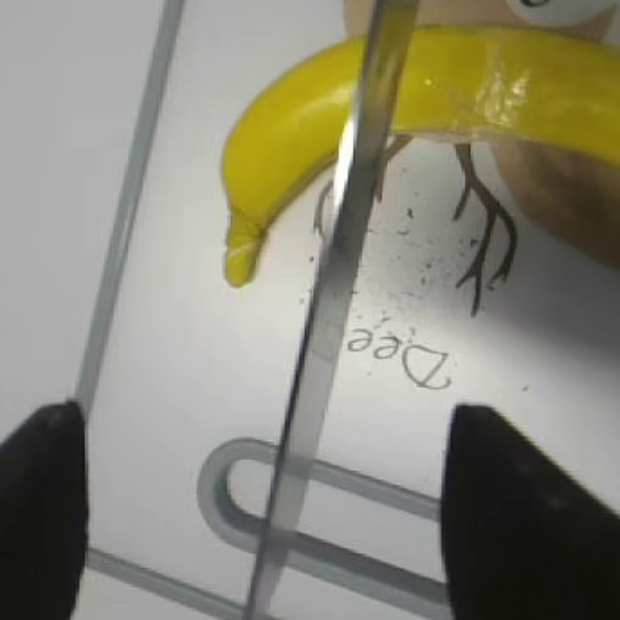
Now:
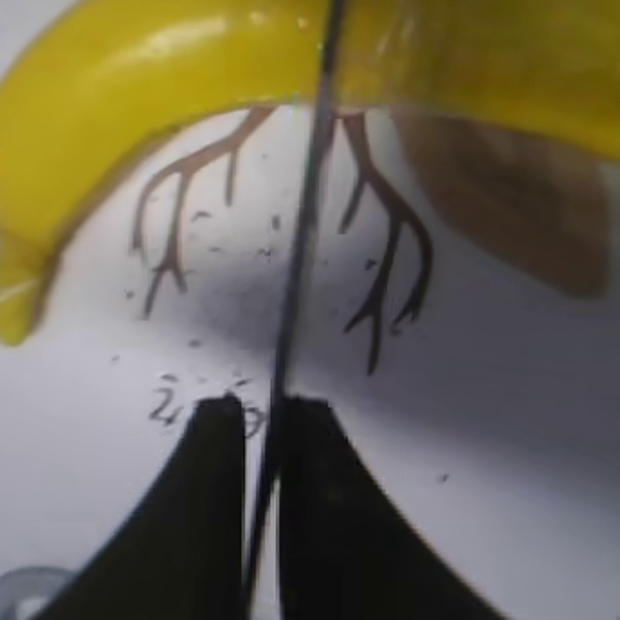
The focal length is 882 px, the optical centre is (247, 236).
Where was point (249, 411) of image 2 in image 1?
[390, 339]
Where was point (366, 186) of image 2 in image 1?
[471, 190]
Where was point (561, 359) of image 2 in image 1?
[605, 310]
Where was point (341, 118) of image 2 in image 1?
[454, 145]
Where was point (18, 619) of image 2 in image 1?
[233, 474]
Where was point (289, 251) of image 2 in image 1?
[418, 232]
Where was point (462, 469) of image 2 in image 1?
[535, 384]
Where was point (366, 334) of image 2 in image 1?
[471, 289]
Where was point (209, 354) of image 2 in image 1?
[364, 299]
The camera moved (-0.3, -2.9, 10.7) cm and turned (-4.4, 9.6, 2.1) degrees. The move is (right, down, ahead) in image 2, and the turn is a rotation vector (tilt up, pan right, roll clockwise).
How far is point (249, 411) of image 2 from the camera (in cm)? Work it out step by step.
Match in image 1: (390, 339)
Lens distortion: small
With the camera's turn undone = (390, 339) rotated by (4.4, -9.6, -2.1) degrees = (243, 267)
Parallax in y = 267 − 411 = -144 px
Pixels from centre = 267 − 236 = 31 px
Depth = (focal length × move down − pixels from centre × move ahead) ÷ parallax = (882 × (-2.9) − 31 × 10.7) ÷ (-144) = (-2557.8 − 331.7) ÷ (-144) = -2889.5 ÷ (-144) = 20.1 cm
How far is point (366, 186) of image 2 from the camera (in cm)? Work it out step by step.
Match in image 1: (471, 190)
Lens distortion: small
With the camera's turn undone = (471, 190) rotated by (4.4, -9.6, -2.1) degrees = (317, 118)
Parallax in y = 118 − 186 = -68 px
Pixels from centre = 118 − 236 = -118 px
Depth = (focal length × move down − pixels from centre × move ahead) ÷ parallax = (882 × (-2.9) − (-118) × 10.7) ÷ (-68) = (-2557.8 − (-1262.6)) ÷ (-68) = -1295.2 ÷ (-68) = 19.0 cm
